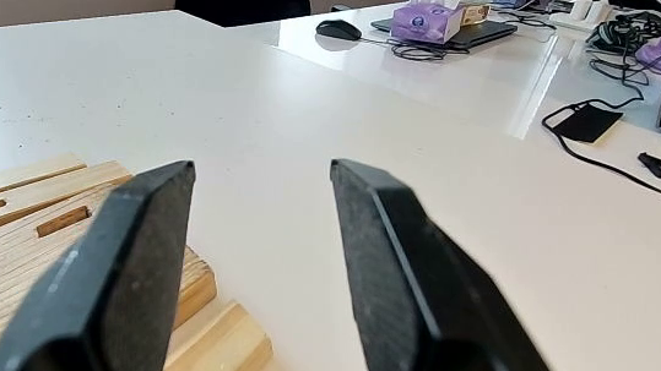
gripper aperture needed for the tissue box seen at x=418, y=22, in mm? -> About 73 millimetres across.
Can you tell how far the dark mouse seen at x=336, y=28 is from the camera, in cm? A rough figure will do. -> It's roughly 81 centimetres from the lens.
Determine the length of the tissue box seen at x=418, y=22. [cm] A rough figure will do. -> It measures roughly 14 centimetres.
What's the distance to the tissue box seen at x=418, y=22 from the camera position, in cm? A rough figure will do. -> The camera is 76 centimetres from the tissue box seen at x=418, y=22.
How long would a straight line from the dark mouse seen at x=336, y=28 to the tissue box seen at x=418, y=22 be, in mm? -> Somewhere around 167 millimetres.
